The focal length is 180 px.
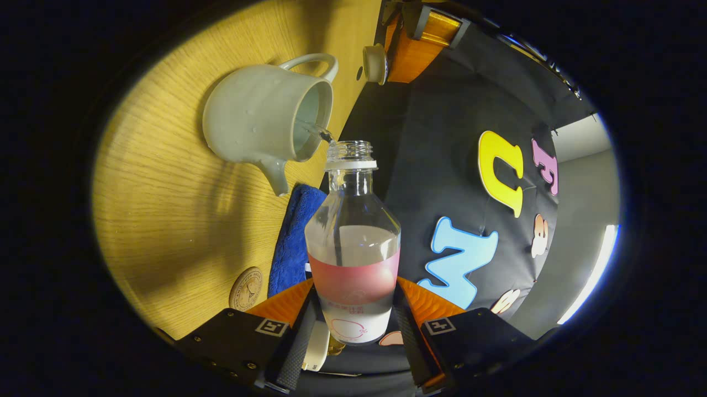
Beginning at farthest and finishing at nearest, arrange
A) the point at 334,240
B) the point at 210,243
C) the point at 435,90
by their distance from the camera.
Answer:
1. the point at 435,90
2. the point at 210,243
3. the point at 334,240

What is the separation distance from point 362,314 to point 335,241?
0.201ft

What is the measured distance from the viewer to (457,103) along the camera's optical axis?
1.521ft

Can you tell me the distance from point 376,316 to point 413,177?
0.437 metres

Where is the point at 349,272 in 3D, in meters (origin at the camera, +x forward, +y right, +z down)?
(0.081, -0.002, 0.039)

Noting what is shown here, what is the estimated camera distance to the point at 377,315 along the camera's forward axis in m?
0.097

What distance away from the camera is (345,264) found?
81 millimetres

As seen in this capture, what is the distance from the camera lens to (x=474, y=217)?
0.467 meters

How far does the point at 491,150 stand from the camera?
0.473m

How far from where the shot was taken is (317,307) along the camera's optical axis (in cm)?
10.8

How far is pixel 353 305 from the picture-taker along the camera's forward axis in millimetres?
87

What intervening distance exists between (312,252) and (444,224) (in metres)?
0.469

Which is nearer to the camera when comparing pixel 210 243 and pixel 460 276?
pixel 210 243

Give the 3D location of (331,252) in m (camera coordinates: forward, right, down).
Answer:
(0.082, -0.012, 0.028)

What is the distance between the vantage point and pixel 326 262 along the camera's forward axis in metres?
0.084

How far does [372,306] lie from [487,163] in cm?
62.9

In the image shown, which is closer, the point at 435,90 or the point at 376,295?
the point at 376,295
